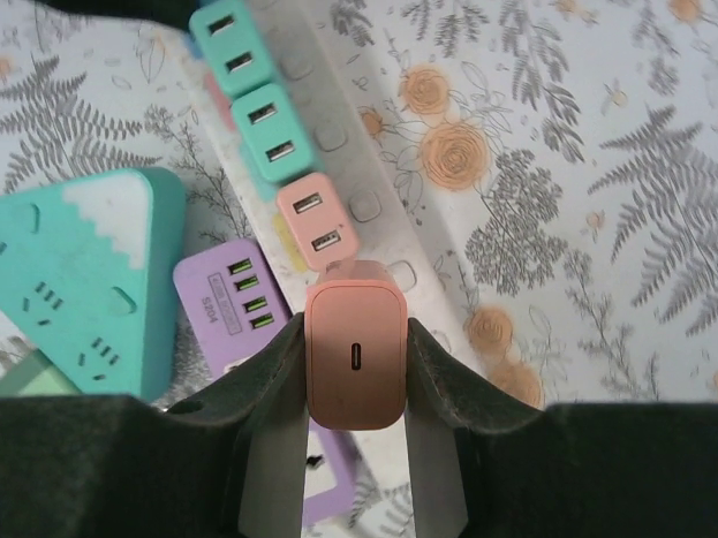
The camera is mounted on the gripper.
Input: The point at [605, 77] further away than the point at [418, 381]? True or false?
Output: true
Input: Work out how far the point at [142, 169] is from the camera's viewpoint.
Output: It's 8.9 in away.
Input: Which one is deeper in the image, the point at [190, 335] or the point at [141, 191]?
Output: Probably the point at [190, 335].
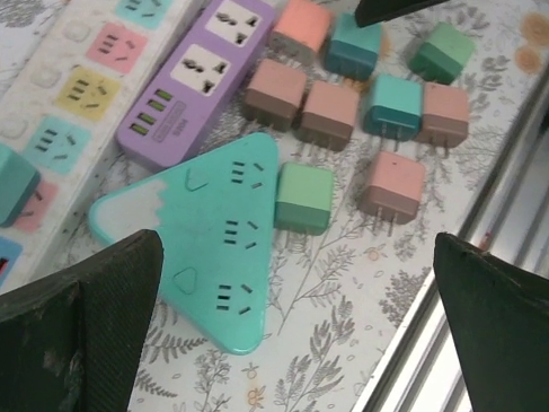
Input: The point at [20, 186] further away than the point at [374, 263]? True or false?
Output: false
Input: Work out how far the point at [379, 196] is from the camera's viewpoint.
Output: It's 12.8 in away.
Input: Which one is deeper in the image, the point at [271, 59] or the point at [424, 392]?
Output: Probably the point at [271, 59].
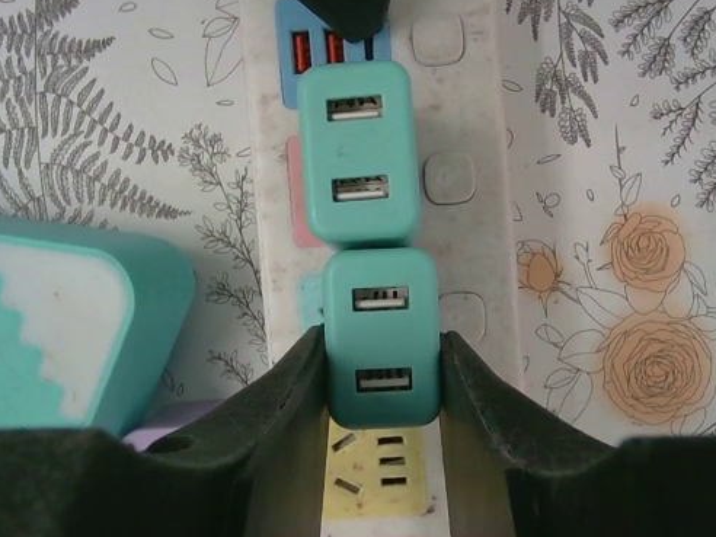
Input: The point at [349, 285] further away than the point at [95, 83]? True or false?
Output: false
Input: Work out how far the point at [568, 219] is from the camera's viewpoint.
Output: It's 7.7 in away.
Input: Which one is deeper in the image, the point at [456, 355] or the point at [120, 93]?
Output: Probably the point at [120, 93].
